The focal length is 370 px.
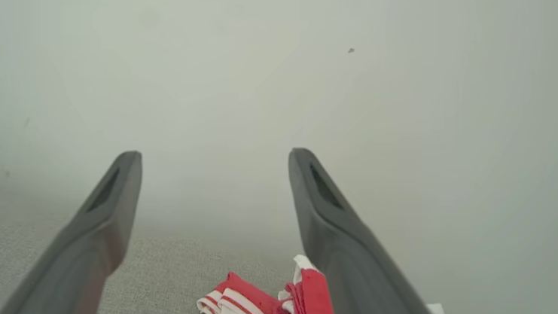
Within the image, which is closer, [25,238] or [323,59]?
[25,238]

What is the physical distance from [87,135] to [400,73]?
0.399m

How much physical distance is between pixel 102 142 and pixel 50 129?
2.81 inches

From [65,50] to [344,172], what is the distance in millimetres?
384

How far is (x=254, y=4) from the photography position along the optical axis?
0.405m

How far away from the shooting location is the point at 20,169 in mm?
473

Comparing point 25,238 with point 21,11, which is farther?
point 21,11

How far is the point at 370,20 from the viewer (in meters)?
0.421

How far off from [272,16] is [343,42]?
3.38 inches

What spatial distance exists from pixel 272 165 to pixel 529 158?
324 millimetres

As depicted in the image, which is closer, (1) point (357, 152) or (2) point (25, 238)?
(2) point (25, 238)

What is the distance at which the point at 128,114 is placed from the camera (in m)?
0.449

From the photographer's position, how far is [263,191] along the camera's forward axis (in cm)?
50.9

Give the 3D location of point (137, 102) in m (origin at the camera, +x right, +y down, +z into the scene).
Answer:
(-0.179, -0.070, 0.442)

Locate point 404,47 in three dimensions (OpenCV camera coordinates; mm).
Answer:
(140, -125, 436)

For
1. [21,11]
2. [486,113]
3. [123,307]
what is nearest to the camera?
[123,307]

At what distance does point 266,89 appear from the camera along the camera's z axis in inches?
17.60

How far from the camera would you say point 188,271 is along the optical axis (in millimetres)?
330

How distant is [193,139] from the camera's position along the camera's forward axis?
1.538 feet

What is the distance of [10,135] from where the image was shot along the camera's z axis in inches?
17.73

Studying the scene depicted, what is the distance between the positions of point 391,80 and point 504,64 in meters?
0.126

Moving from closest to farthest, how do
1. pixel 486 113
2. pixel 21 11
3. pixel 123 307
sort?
pixel 123 307 < pixel 21 11 < pixel 486 113

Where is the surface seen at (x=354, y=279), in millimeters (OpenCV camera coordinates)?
(14, 24, 74)
